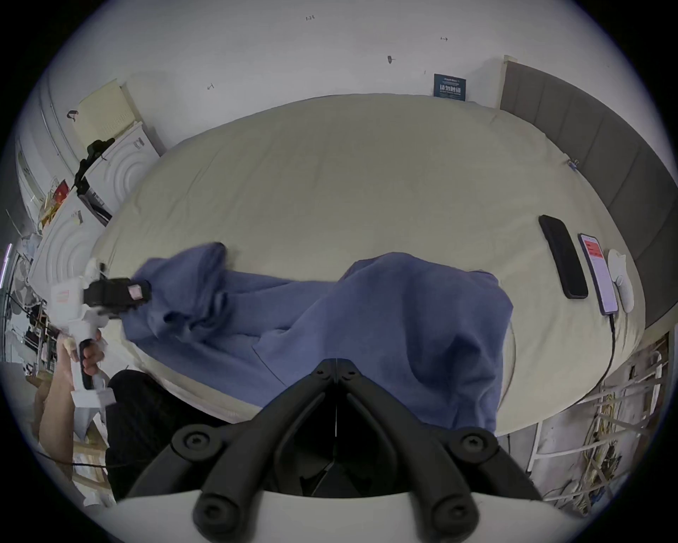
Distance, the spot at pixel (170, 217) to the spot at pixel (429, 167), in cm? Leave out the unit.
55.8
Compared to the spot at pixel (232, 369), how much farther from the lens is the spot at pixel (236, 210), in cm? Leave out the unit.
13.0
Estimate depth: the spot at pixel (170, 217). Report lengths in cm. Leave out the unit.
35.0
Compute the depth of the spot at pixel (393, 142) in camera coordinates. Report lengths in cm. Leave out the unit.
35.2
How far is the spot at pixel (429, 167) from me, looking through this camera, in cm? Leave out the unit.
29.6
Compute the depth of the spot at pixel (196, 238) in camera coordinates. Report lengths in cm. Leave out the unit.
29.2
